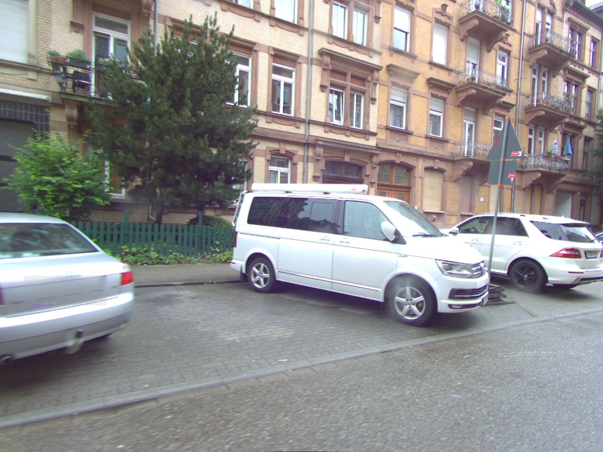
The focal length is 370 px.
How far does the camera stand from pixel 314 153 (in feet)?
51.4

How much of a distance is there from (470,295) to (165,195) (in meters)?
7.45

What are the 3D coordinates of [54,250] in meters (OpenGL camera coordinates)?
(-2.22, -0.21, -3.35)

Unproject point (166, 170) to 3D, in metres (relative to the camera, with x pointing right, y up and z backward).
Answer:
(-3.58, 1.42, -9.82)

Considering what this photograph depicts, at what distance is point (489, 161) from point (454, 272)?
302 cm

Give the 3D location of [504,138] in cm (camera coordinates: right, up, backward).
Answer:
(393, 163, -716)

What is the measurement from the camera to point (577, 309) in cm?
702

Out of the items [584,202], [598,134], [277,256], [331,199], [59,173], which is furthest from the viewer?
[584,202]

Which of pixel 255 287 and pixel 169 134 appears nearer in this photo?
pixel 255 287

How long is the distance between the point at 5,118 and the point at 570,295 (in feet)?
50.7

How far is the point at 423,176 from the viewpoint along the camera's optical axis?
772 inches

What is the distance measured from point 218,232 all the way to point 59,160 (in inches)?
165

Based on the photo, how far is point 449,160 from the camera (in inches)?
798

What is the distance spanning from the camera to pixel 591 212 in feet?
93.2

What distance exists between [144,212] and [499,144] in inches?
420

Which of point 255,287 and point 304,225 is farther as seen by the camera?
point 255,287

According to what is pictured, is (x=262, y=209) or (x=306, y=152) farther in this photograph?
(x=306, y=152)

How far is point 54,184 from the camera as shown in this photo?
28.1ft

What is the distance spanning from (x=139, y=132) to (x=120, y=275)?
21.4 ft

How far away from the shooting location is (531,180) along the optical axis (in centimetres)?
2413

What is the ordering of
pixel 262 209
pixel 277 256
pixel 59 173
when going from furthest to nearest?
pixel 59 173
pixel 262 209
pixel 277 256

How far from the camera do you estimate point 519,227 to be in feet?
28.9

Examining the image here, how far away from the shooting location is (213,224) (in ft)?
35.3
